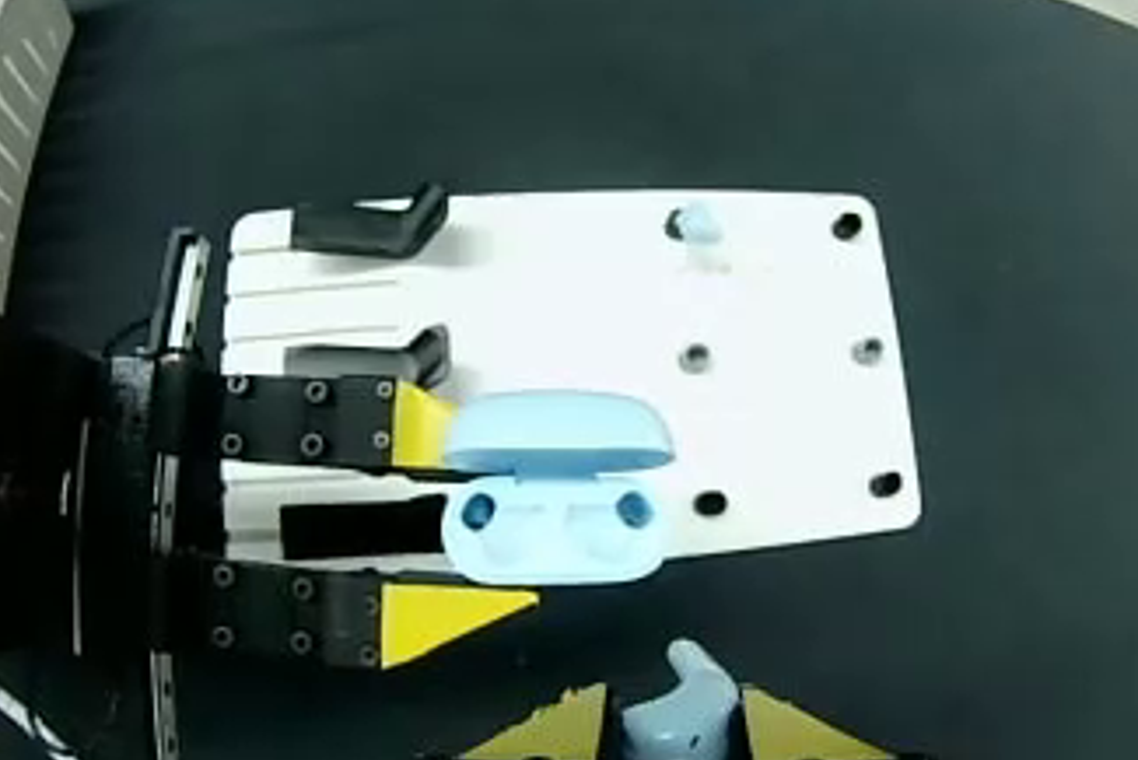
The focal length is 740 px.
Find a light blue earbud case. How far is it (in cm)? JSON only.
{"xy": [558, 537], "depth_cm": 15.3}
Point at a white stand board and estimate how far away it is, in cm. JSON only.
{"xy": [765, 344], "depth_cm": 31.7}
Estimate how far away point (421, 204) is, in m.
0.269
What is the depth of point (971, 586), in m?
0.327
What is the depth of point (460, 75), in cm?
32.0
